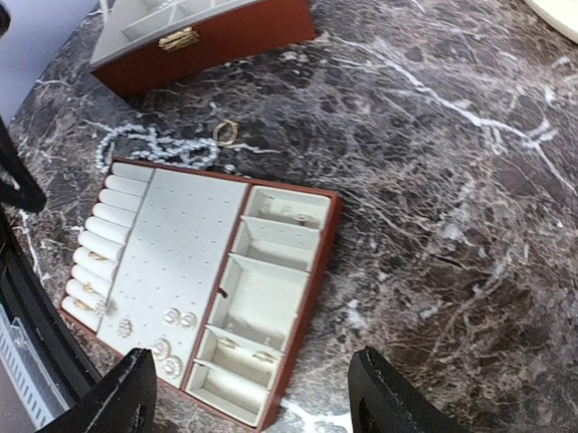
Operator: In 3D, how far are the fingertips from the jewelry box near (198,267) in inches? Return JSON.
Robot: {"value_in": 5.4}
